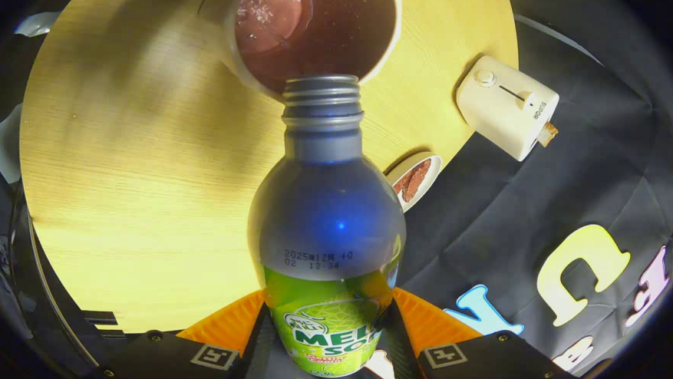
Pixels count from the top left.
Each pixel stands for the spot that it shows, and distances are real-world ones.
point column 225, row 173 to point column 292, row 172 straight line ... 0.206 m
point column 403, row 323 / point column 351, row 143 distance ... 0.093 m
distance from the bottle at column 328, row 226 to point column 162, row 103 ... 0.197 m
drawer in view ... N
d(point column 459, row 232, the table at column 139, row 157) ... 0.747 m
